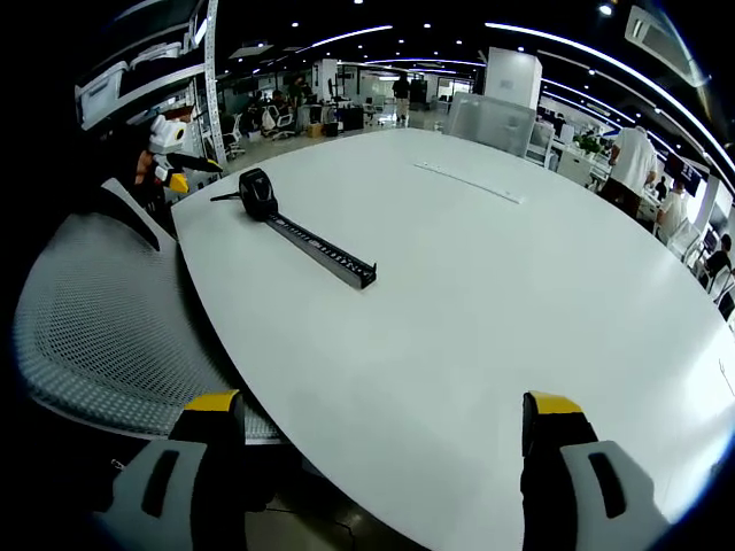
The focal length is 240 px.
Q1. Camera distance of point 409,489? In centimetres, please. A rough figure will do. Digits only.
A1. 14

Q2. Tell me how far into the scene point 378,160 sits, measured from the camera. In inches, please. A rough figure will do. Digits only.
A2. 26

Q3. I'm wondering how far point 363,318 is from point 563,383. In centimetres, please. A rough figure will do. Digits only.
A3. 24

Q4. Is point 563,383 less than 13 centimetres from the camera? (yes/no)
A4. no

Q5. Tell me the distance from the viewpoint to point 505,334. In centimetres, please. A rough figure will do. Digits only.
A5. 24

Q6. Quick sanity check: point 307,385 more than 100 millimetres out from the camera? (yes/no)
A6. yes

